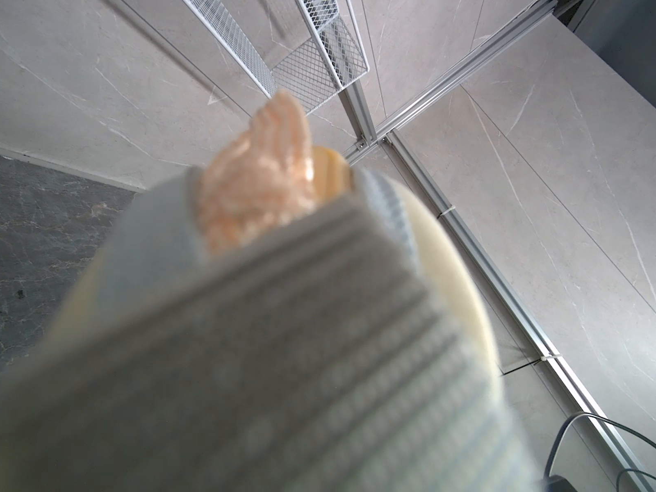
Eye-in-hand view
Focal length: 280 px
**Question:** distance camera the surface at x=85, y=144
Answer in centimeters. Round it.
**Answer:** 36 cm.

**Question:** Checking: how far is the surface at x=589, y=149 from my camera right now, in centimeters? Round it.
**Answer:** 67 cm.

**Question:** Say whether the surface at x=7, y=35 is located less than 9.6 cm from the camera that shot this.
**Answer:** No.

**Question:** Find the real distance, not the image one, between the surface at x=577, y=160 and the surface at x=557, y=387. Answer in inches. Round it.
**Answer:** 19 in.

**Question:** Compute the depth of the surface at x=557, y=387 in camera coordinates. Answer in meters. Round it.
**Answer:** 0.66 m.

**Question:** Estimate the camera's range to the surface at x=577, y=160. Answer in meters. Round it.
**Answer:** 0.68 m.

